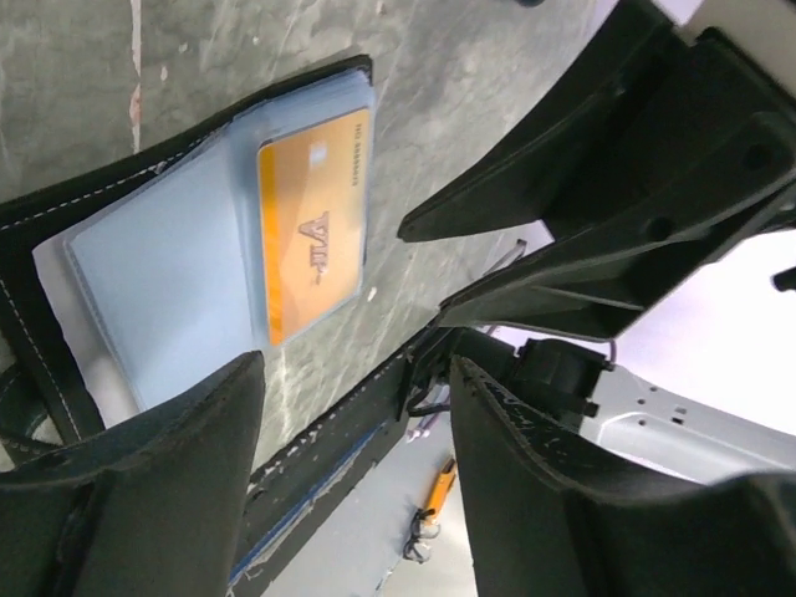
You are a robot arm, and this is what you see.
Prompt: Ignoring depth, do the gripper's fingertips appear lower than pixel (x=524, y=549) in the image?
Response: no

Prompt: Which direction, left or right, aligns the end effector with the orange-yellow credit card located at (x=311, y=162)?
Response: left

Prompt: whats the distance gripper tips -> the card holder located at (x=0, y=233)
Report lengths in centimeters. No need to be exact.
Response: about 9 centimeters

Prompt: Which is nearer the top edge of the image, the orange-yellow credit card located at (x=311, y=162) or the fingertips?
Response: the orange-yellow credit card located at (x=311, y=162)

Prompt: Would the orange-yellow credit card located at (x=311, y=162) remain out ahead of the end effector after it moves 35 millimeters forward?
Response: yes

